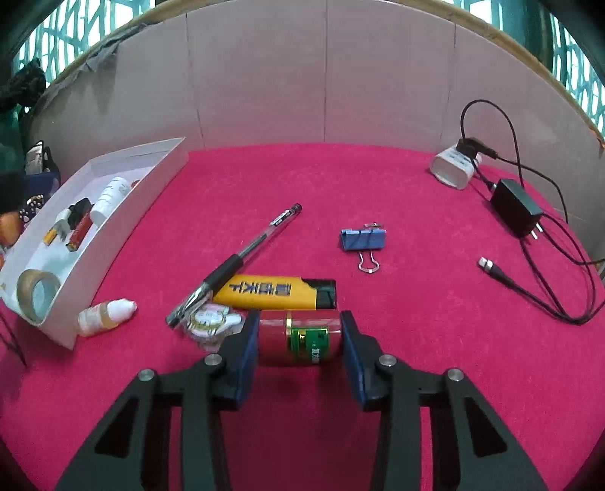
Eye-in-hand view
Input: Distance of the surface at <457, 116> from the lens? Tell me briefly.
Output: About 24.4 centimeters from the camera.
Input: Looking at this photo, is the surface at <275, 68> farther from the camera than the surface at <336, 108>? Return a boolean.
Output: False
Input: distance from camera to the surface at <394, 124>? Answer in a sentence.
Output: It's about 27.2 centimeters away.
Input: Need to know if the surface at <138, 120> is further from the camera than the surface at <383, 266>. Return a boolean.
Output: True
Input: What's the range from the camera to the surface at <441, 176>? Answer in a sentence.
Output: The camera is 23.4 centimeters from the surface at <441, 176>.
